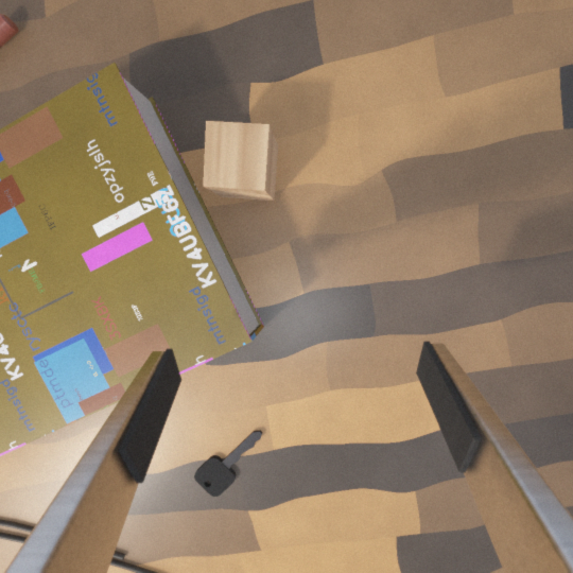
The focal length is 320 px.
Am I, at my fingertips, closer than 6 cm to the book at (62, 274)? no
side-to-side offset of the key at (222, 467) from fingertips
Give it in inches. Around 1.7 in left.
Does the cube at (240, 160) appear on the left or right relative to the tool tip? Left, as far as I can tell.
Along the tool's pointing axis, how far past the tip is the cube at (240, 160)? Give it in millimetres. 60 mm forward.
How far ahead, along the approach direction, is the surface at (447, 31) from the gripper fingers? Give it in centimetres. That'd be 10.6 cm.
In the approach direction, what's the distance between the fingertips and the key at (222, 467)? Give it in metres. It's 0.013 m.
